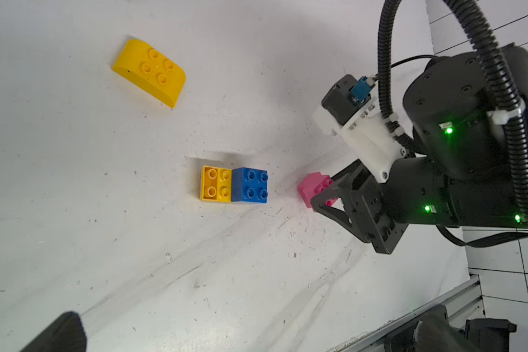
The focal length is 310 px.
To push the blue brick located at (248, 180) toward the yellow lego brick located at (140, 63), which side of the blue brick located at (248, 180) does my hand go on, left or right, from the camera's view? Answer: right
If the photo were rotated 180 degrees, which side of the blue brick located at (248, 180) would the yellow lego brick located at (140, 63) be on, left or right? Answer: right
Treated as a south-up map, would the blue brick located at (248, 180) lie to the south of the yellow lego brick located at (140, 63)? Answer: no
